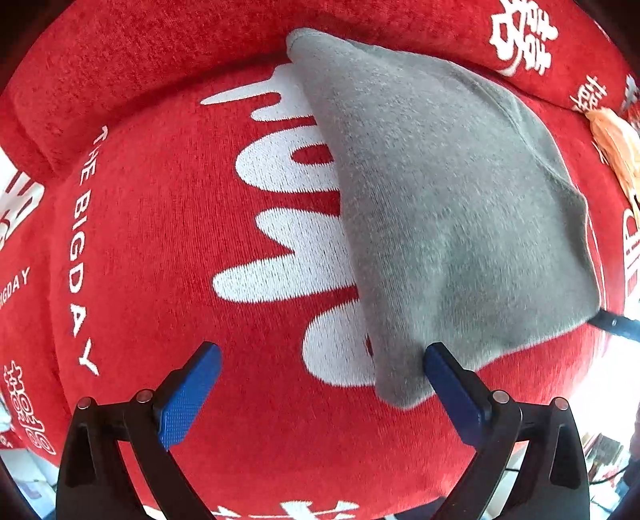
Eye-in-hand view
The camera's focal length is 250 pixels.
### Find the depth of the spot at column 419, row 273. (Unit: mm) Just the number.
121

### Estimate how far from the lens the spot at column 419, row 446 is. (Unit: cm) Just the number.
13

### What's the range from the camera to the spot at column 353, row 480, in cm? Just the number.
12

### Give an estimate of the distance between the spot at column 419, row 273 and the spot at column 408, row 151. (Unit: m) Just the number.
0.08

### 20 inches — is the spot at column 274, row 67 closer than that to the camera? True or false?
true

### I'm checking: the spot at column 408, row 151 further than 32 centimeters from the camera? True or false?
false

